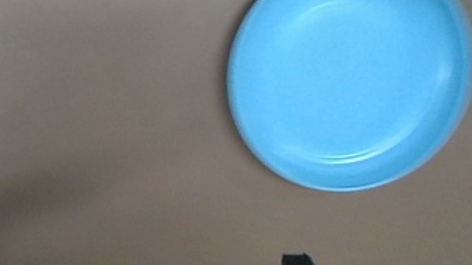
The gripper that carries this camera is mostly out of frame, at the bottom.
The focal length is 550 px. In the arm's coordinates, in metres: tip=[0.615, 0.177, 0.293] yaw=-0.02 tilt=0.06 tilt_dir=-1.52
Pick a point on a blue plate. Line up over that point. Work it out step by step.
Blue plate: pixel (354, 57)
Spot straight below the gripper: (140, 73)
Offset right in the image ~ 0.178 m
Offset up in the image ~ 0.012 m
Image right, in the arm's axes = (cos(yaw), sin(yaw)) = (cos(-0.02), sin(-0.02)) = (1.000, -0.020)
Image up, in the arm's axes = (-sin(yaw), cos(yaw)) = (0.020, 1.000)
Move = offset right * image right + offset up * image up = 0.178 * (1.000, -0.020) + 0.012 * (0.020, 1.000) = (0.178, 0.008) m
Goal = tip + move = (0.615, 0.177) + (0.178, 0.008) = (0.793, 0.185) m
Distance to move = sqrt(0.178**2 + 0.008**2) = 0.178 m
Lined up before moving (within 0.02 m)? 0.178 >= 0.02, so no
